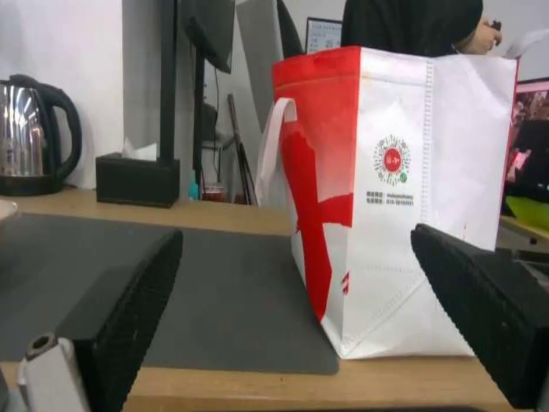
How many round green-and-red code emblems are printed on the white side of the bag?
There is one round emblem on the white side.
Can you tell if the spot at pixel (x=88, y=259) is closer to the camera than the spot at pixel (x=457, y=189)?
no
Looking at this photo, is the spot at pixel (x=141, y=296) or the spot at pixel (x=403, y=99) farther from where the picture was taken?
the spot at pixel (x=403, y=99)
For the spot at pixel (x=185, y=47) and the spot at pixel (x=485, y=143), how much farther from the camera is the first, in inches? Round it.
~37 in
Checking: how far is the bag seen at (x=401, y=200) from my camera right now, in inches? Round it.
~13 in
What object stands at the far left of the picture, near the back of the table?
It is a shiny metal electric kettle with a black handle.
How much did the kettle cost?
The photo can't show that.
